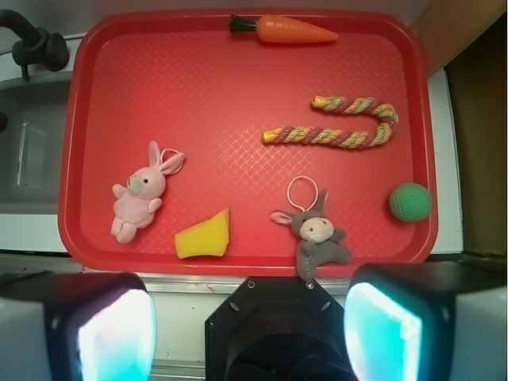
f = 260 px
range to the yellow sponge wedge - 10.3 in
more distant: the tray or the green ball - the tray
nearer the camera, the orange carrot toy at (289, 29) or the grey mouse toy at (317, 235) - the grey mouse toy
